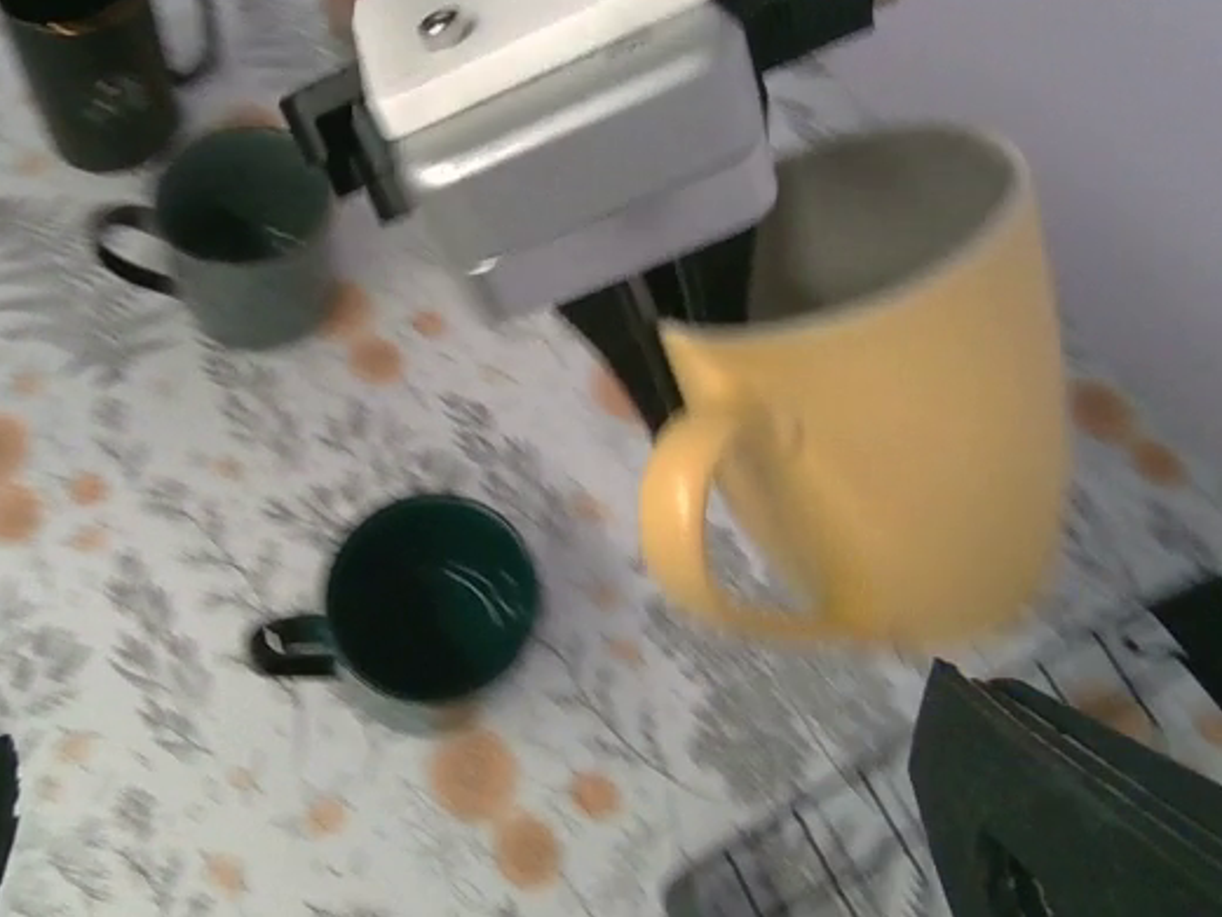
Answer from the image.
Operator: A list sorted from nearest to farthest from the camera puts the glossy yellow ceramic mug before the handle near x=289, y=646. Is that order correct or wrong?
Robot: Correct.
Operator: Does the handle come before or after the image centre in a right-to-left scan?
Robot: After.
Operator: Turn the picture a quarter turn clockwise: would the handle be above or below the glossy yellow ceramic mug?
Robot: Above.
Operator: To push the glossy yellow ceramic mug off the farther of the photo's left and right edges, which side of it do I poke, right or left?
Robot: Right.
